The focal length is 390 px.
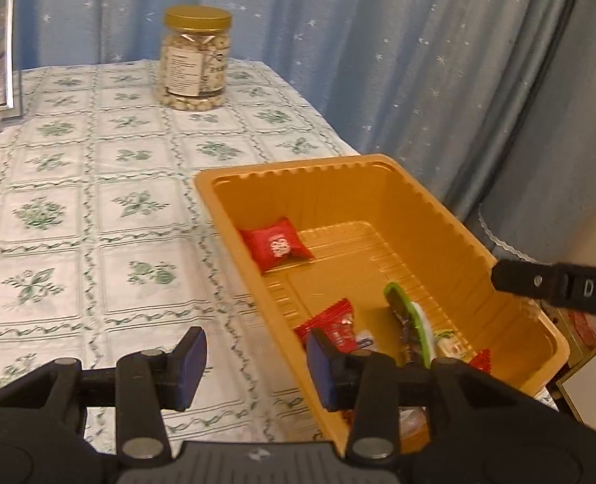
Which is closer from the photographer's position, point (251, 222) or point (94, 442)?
point (94, 442)

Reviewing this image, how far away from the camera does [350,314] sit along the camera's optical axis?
0.852ft

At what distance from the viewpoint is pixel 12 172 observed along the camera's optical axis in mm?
339

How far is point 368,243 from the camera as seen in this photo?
0.40 meters

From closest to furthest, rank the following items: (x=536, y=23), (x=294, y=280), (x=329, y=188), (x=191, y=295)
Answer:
(x=191, y=295) → (x=294, y=280) → (x=329, y=188) → (x=536, y=23)

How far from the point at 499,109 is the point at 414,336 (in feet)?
3.76

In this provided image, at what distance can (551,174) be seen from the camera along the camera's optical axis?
3.312ft

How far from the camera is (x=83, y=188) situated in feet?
1.15

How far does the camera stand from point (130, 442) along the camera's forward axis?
5.9cm

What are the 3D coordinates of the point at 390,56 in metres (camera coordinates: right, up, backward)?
(0.228, 0.438, -0.850)

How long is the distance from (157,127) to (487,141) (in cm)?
112.3

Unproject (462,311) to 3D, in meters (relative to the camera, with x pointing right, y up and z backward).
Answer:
(0.149, -0.062, -0.330)

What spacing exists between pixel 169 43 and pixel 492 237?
1154 millimetres

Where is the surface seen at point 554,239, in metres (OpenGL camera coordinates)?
(0.870, 0.009, -1.130)

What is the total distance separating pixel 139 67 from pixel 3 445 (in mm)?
715

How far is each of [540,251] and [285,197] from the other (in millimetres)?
1181

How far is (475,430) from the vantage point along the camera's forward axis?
2.49 inches

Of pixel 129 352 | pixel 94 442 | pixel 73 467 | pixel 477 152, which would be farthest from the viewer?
pixel 477 152

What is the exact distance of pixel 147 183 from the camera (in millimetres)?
376

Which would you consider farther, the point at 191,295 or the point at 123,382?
the point at 191,295

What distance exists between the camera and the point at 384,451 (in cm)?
6.1

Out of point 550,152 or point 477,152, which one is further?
point 477,152

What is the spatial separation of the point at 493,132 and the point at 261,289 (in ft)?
4.03
